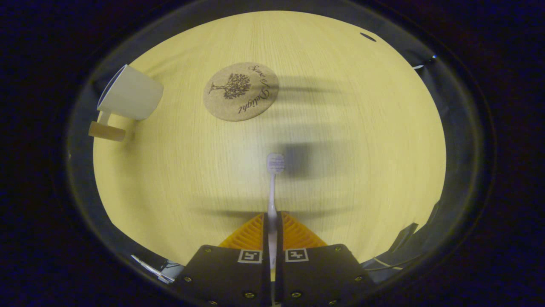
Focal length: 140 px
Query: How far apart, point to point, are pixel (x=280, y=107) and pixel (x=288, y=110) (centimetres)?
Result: 0.8 cm
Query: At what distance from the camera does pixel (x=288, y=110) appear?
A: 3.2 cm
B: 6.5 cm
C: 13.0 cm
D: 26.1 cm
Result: C
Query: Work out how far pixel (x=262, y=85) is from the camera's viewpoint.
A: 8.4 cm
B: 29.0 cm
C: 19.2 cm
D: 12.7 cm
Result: D
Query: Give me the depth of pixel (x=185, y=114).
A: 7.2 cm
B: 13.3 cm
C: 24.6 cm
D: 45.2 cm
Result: B
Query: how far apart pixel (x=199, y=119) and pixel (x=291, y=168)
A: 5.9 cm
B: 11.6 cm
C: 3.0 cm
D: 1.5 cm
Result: B
